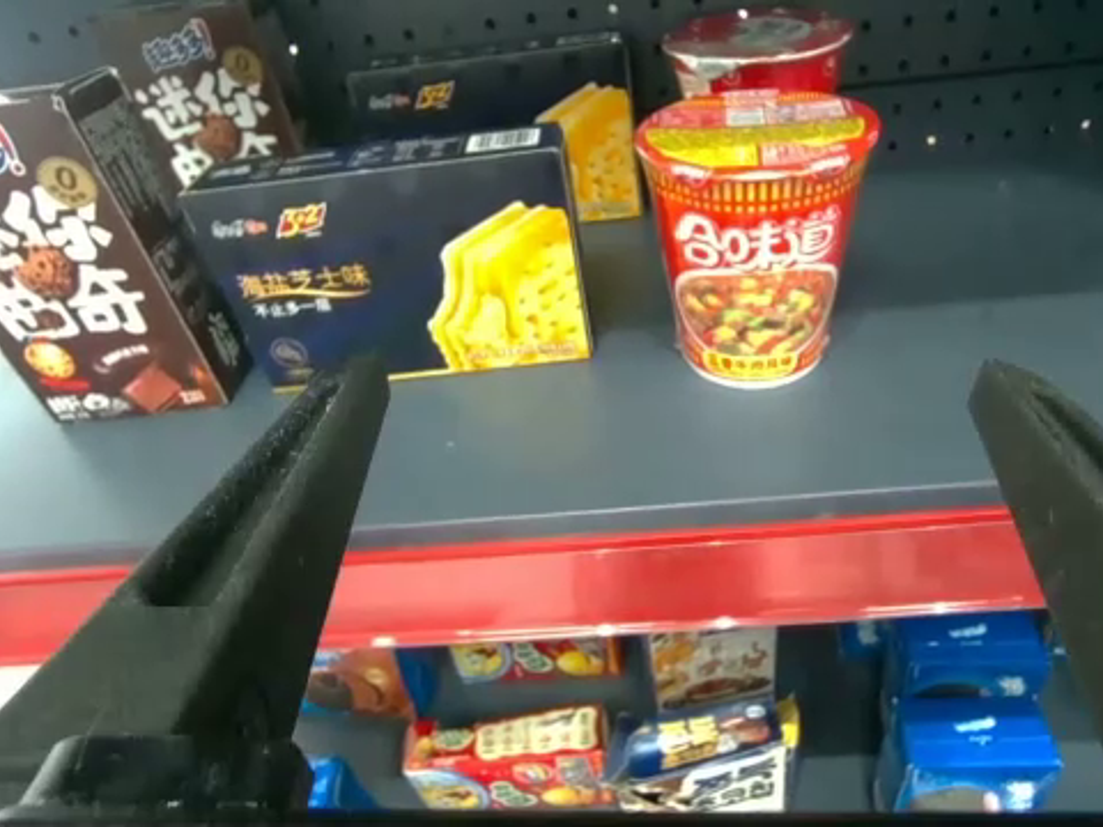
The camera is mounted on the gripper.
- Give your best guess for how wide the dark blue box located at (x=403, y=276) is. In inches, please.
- 3.9 in.
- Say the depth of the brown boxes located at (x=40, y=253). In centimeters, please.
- 30.3 cm.
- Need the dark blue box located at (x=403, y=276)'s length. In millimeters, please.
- 157 mm.
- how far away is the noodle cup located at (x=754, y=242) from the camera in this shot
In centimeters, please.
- 27.6 cm.
